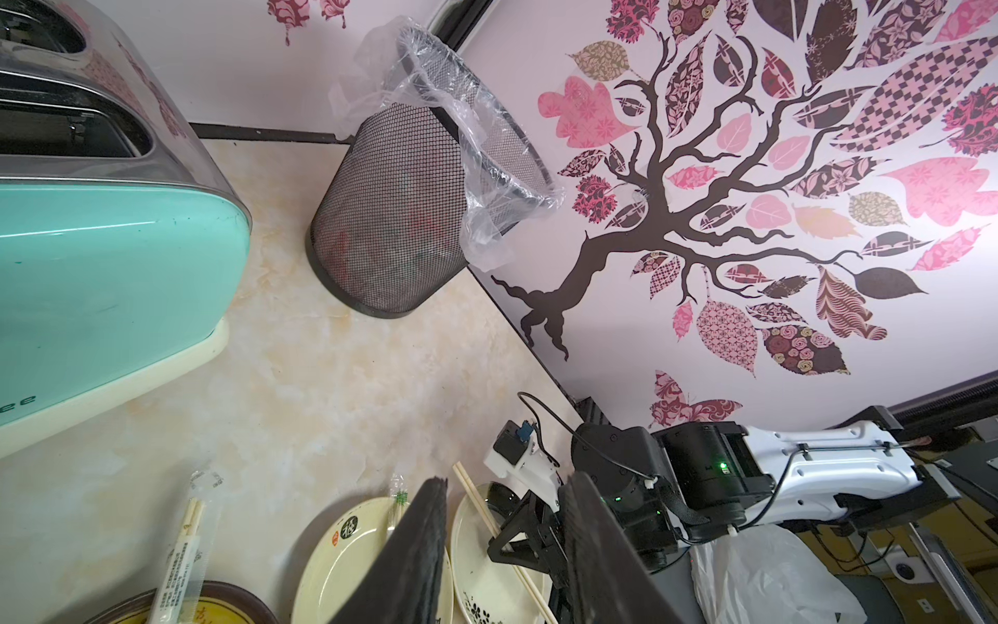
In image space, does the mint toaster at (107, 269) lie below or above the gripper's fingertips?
above
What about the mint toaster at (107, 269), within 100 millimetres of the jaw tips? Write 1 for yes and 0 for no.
0
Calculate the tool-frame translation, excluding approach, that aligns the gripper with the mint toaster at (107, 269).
189 millimetres to the left / 25 millimetres up
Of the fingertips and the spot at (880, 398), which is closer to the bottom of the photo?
the fingertips
